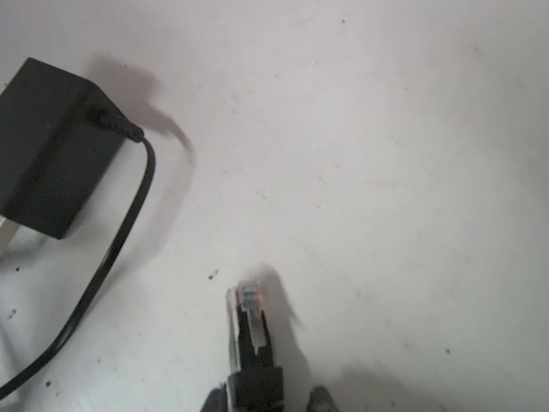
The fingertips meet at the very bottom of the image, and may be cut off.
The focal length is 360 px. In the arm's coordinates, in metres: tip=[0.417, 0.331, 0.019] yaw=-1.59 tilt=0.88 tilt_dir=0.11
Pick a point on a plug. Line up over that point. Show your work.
Plug: pixel (250, 311)
Going straight down, the gripper lands at: (263, 405)
Offset right in the picture ≈ -0.004 m
Offset up in the picture ≈ 0.023 m
Picture right, in the arm's axes = (cos(yaw), sin(yaw)) = (cos(-1.59), sin(-1.59)) = (-0.019, -1.000)
Picture up, in the arm's axes = (-sin(yaw), cos(yaw)) = (1.000, -0.019)
Move = offset right · picture right + offset up · picture up = -0.004 · (-0.019, -1.000) + 0.023 · (1.000, -0.019) = (0.023, 0.004) m
Target = tip + move = (0.417, 0.331) + (0.023, 0.004) = (0.440, 0.335) m
Distance to move = √(0.023² + 0.004²) = 0.023 m
Lined up to begin with (within 0.02 m)? 0.023 ≥ 0.02, so no
